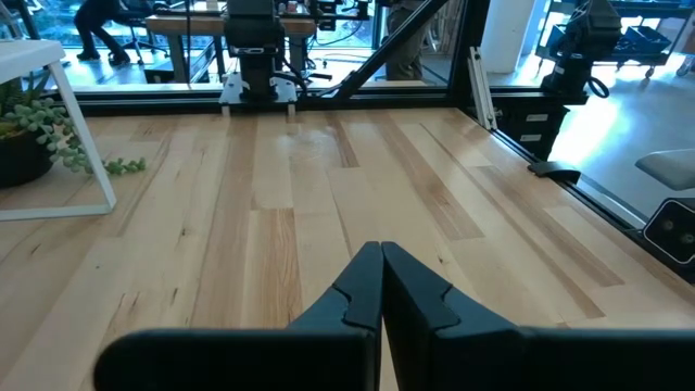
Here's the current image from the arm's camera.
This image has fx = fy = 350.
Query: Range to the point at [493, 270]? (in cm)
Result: 29.9 centimeters.
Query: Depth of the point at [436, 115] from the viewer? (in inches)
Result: 24.8 inches.
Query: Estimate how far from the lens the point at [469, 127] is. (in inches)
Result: 22.9 inches.
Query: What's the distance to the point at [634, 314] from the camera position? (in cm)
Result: 26.2 centimeters.
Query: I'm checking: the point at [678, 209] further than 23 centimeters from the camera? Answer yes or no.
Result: Yes.
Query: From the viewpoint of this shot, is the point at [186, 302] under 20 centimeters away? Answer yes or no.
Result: No.
